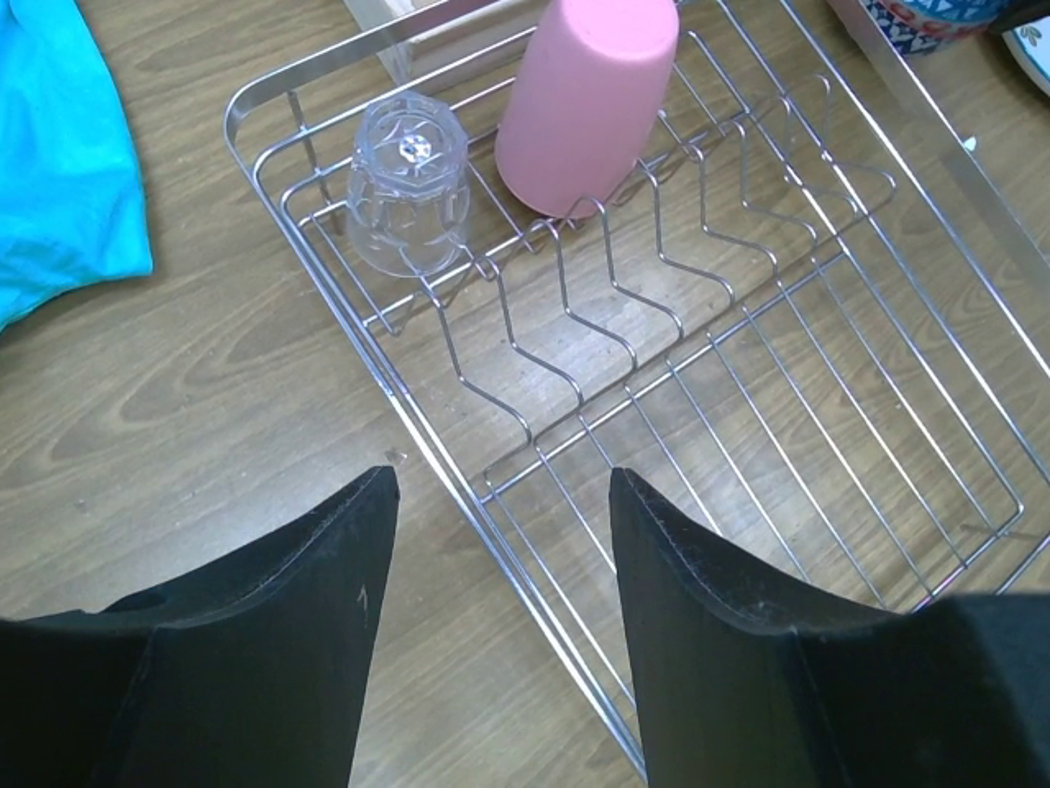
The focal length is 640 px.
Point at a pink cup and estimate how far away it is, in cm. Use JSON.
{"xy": [588, 89], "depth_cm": 27.1}
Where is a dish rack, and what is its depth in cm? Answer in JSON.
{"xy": [796, 329], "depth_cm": 41.0}
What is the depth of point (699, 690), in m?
0.073
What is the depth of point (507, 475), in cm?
35.5
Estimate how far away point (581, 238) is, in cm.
39.0
